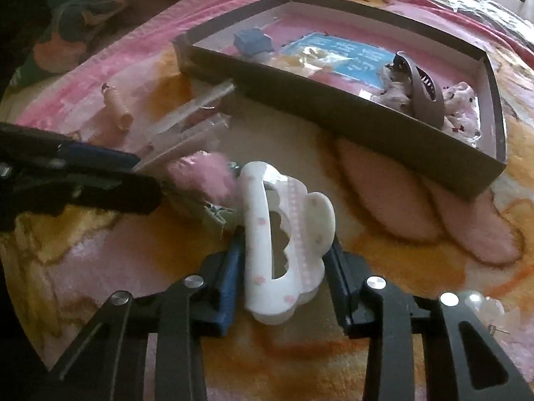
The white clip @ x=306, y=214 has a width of 3.5 centimeters.
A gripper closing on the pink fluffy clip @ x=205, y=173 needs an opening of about 2.6 centimeters.
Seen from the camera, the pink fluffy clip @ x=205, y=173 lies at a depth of 11.6 centimeters.
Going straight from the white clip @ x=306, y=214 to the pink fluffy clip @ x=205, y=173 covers 5.0 centimeters.
